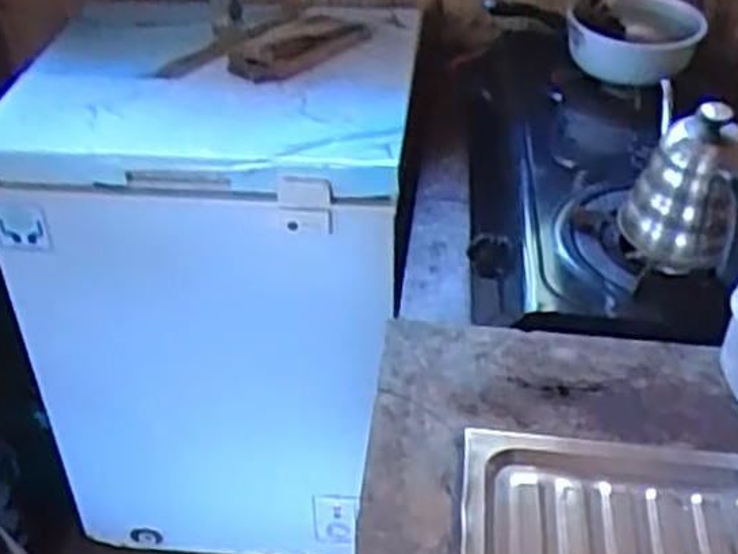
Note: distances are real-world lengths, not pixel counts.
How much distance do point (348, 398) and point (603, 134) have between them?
0.55m

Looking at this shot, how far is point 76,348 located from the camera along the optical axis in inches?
58.25

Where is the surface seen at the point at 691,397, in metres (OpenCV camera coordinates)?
(0.297, 0.111, 0.859)

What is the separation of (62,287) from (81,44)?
1.534 feet

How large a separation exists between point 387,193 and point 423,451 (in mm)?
509

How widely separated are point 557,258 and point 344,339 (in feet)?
1.31

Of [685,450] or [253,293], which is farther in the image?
[253,293]

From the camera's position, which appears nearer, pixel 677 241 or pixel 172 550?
pixel 677 241

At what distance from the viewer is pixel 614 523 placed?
74.7 centimetres

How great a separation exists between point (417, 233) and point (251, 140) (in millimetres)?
270

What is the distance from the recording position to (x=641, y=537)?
2.423ft

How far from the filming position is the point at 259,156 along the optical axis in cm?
128.5

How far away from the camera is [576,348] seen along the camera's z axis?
92.2 centimetres

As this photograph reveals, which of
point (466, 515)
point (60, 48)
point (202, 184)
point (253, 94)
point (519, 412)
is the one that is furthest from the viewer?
point (60, 48)

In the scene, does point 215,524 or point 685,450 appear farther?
point 215,524

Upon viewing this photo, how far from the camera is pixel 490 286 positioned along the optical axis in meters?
1.12

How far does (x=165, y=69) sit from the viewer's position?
59.78 inches

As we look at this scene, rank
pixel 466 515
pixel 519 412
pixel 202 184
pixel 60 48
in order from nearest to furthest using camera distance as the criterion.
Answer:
pixel 466 515 → pixel 519 412 → pixel 202 184 → pixel 60 48

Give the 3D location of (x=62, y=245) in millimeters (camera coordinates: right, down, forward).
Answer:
(-438, -44, 1370)

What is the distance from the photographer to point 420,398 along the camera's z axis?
0.86m

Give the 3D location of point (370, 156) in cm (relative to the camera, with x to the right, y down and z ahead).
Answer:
(0.2, -15.9, 125.0)

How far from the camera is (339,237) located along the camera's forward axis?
1294 millimetres

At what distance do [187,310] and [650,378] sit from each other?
752 mm
